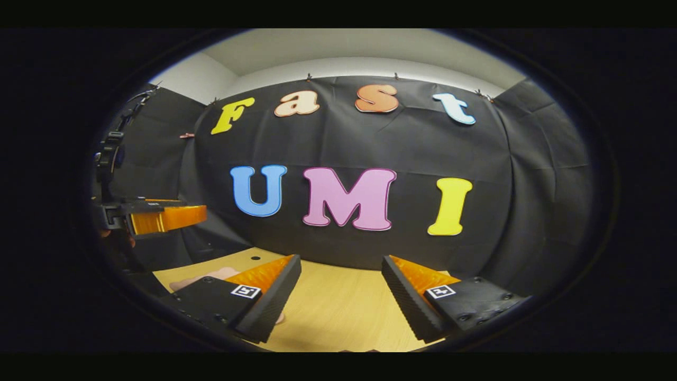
Would you say the surface at <278, 165> is behind the table located at <328, 312>, depth-wise, from the camera's view? (Y/N) -> Y
how far apart the table located at <328, 312> and the surface at <459, 215>
Tell me briefly. -> Best guess: 691 mm.
Does the surface at <409, 298> sit beyond the 200 mm mark from the camera? (Y/N) -> N
